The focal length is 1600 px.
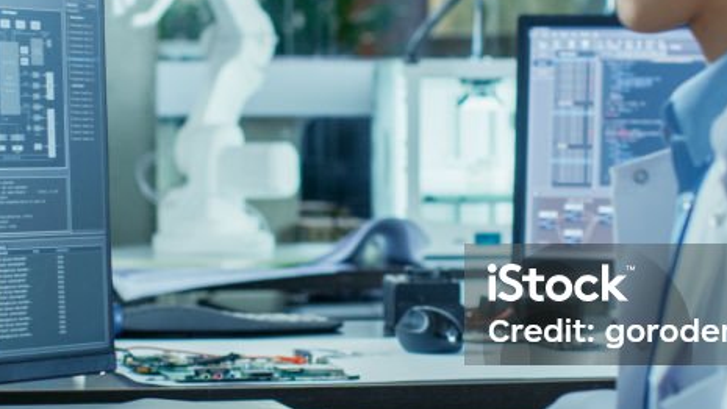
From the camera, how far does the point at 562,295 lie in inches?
86.7

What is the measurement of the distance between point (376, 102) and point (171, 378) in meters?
1.62

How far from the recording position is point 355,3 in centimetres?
595

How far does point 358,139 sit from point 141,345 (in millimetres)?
1618

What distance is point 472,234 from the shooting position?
297cm

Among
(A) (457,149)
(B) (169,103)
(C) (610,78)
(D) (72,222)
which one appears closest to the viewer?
(D) (72,222)

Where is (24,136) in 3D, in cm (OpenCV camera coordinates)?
(-27, -5, 125)

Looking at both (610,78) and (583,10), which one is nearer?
(610,78)

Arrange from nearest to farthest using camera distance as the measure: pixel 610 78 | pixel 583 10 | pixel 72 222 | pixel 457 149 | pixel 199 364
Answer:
pixel 72 222 < pixel 199 364 < pixel 610 78 < pixel 457 149 < pixel 583 10

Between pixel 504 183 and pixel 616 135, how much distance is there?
0.68 metres

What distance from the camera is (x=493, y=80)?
116 inches

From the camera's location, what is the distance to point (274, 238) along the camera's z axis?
3.74m

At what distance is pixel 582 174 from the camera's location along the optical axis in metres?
2.26

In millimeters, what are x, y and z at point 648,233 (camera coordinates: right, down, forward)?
(209, 21, 1182)

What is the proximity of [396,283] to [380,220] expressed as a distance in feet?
2.09

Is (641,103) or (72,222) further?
(641,103)

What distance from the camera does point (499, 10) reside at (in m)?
6.05

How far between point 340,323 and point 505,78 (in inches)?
30.1

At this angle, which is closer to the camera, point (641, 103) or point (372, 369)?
point (372, 369)

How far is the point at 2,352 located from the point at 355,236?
1.67 meters

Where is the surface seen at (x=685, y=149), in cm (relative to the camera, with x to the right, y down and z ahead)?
(22, -4, 112)

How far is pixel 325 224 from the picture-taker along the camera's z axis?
4061 millimetres

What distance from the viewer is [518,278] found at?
87.9 inches
